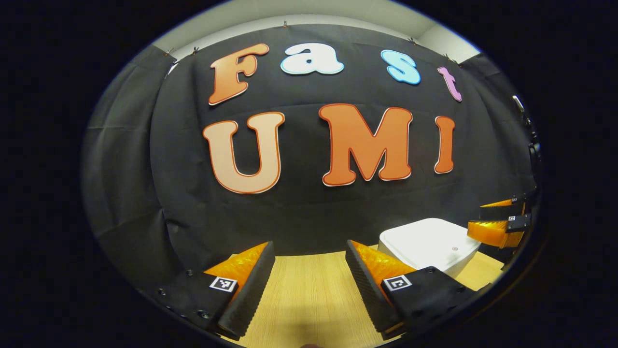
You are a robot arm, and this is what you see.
- Distance of the spot at pixel (368,154) from the lens?
[A] 119.3 centimeters
[B] 31.5 centimeters
[C] 49.1 centimeters
[D] 76.5 centimeters
- [C]
- Please report the distance between the lens and the spot at pixel (327,188).
[A] 99.7 centimeters
[B] 188.7 centimeters
[C] 52.7 centimeters
- [C]
- How far is the spot at pixel (239,269) from me, looking through this camera?
[A] 23.0 centimeters
[B] 8.3 centimeters
[C] 13.8 centimeters
- [B]
- How far is it from the spot at pixel (368,154) over to the spot at pixel (231,194)?
[A] 51.5 centimeters
[B] 107.3 centimeters
- [A]
- More than 20 centimeters between the camera and the spot at pixel (231,194)?
[A] Yes
[B] No
- [A]
